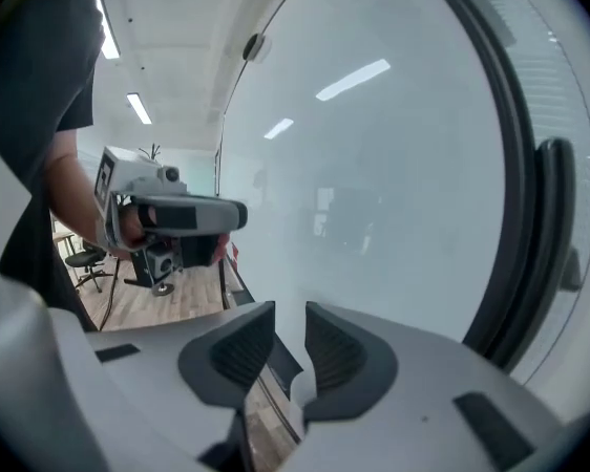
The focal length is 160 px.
Q: Compute the depth of the floor at (161, 308) in camera coordinates. Roughly is fine. Use a full sentence.
A: By my estimate, the floor at (161, 308) is 144 centimeters from the camera.
Q: The spot at (237, 152) vs the spot at (300, 344): is the first one farther from the camera?
A: yes
Q: Compute the norm of the vector from the floor at (161, 308) to the spot at (237, 152). Roughly is fine. Use a full sentence.
A: The estimated distance from the spot at (237, 152) to the floor at (161, 308) is 202 centimeters.
Q: At what distance from the camera does the spot at (308, 228) appear? Roughly is fine. Use a full sentence.
A: The estimated depth of the spot at (308, 228) from the camera is 22 centimeters.
Q: closer to camera: the spot at (207, 123) or the spot at (366, 175)? Use a full sentence.
A: Of the spot at (207, 123) and the spot at (366, 175), nearest the camera position is the spot at (366, 175).
Q: Measure the straight-line distance from the spot at (300, 344) to the spot at (405, 320). Roughly is fine. Use a full sentence.
A: Between the spot at (300, 344) and the spot at (405, 320), the distance is 20 centimeters.
